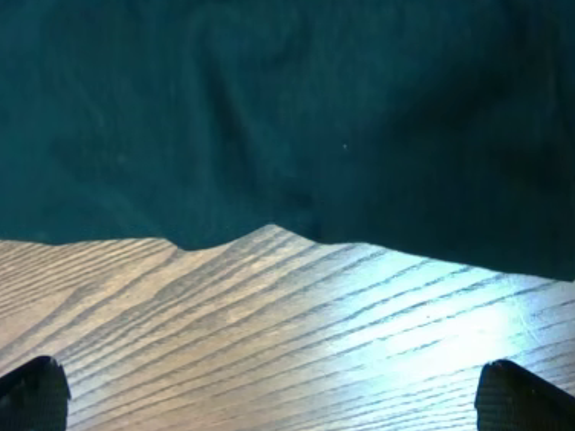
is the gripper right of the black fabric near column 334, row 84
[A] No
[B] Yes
[A]

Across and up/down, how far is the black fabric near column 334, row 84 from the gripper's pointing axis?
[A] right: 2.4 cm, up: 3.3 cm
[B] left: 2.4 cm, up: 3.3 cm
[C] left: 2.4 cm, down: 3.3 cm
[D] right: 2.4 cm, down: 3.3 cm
[A]

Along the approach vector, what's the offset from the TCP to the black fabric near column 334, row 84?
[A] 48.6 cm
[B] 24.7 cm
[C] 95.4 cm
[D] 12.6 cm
[D]

